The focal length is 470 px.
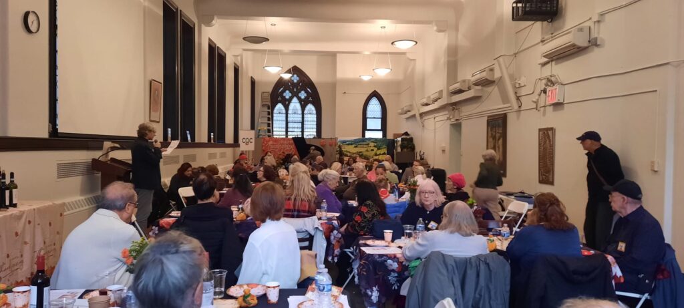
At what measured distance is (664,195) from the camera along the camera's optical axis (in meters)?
5.02

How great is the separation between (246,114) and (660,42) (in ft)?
53.2

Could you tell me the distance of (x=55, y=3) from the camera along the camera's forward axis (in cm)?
549

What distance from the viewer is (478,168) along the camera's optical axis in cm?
1088

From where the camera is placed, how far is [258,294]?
251 centimetres

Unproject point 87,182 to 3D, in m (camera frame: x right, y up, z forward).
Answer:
(-3.29, -0.36, 6.11)

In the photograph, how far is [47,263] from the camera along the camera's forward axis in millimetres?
4211

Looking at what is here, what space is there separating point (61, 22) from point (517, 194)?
23.6 feet

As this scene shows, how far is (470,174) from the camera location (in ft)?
38.1

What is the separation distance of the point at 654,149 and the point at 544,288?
3189mm

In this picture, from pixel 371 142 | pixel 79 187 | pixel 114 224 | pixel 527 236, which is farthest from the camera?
pixel 371 142

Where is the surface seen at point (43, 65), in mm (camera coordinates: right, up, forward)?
(-3309, 978, 5258)

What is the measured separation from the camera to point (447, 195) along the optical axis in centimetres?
661

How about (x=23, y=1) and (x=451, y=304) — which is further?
(x=23, y=1)

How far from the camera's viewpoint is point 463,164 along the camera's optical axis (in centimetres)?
1227

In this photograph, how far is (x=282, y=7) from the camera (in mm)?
12062

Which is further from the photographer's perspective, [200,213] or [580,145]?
[580,145]

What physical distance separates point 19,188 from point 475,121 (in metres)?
9.25

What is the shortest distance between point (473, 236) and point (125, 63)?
6531mm

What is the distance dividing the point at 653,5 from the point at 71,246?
5.97m

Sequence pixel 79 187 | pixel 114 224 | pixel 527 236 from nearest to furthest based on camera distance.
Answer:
pixel 114 224, pixel 527 236, pixel 79 187

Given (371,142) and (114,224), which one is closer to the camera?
(114,224)

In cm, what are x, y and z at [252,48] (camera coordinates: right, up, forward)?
(-317, 375, 1683)
